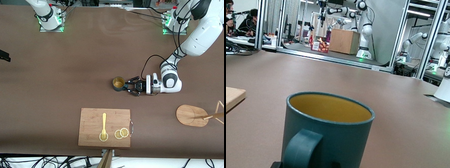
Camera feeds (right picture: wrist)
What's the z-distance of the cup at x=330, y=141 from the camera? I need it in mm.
The camera is 139 millimeters from the cup at x=330, y=141.
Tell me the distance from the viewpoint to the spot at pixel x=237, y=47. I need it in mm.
Maybe 1193 millimeters.
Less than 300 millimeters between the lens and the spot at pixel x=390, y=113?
No.
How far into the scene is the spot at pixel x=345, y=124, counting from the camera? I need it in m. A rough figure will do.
The camera is 0.14 meters from the spot at pixel x=345, y=124.
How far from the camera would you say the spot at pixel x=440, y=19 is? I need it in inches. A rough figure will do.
I'd estimate 54 inches.
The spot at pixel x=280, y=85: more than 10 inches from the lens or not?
Yes.
